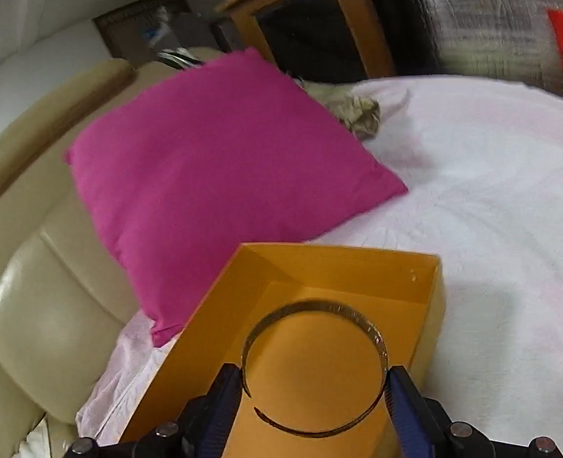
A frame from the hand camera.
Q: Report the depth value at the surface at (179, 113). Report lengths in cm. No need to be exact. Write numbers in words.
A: thirty-seven centimetres
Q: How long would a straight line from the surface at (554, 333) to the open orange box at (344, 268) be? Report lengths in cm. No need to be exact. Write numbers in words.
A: nineteen centimetres
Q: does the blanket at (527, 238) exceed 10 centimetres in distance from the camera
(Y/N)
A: Y
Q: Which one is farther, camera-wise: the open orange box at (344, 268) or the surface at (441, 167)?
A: the surface at (441, 167)
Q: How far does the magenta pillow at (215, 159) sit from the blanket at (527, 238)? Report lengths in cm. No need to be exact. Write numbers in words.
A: thirty-five centimetres
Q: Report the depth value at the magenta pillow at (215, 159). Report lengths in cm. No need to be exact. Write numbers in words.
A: thirty-five centimetres
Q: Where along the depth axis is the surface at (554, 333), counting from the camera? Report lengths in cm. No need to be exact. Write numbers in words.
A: fifteen centimetres
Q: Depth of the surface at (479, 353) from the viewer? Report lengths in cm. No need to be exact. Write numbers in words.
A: eighteen centimetres
